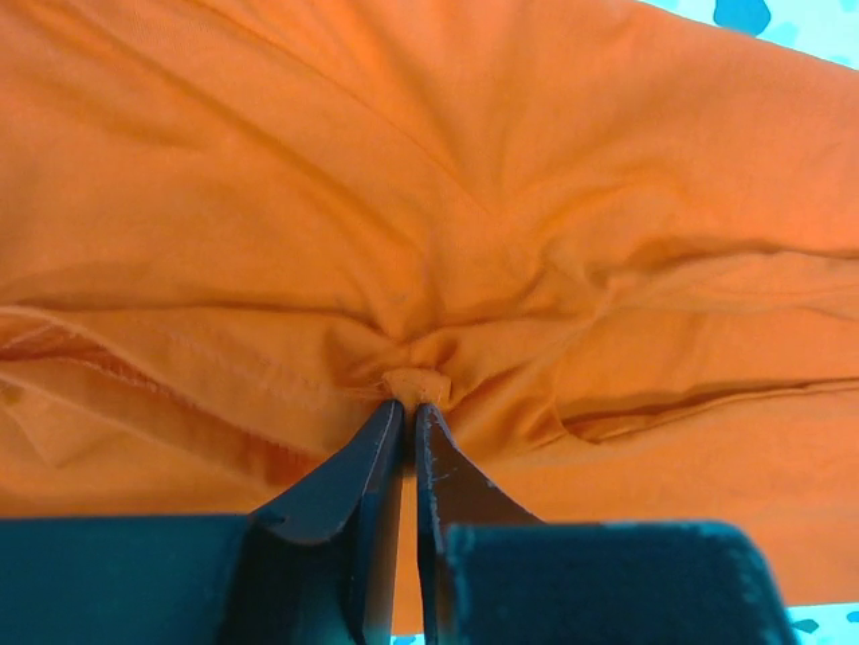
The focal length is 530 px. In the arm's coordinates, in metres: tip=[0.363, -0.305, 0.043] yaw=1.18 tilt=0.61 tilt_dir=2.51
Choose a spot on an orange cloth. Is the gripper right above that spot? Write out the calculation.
Orange cloth: at (559, 221)
Spot straight below the gripper: (403, 396)
Gap right in the picture ≈ 0.051 m
Gap up in the picture ≈ 0.051 m
Picture right, in the arm's axes = (cos(yaw), sin(yaw)) = (cos(1.18), sin(1.18)) = (0.381, 0.925)
Picture up, in the arm's axes = (-sin(yaw), cos(yaw)) = (-0.925, 0.381)
Move = gap right × picture right + gap up × picture up = 0.051 × (0.381, 0.925) + 0.051 × (-0.925, 0.381) = (-0.028, 0.067) m
Goal = tip + move = (0.363, -0.305) + (-0.028, 0.067) = (0.335, -0.238) m
Length of the move = √((-0.028)² + 0.067²) = 0.073 m
Lined up (within 0.02 m)? 0.073 ≥ 0.02, so no
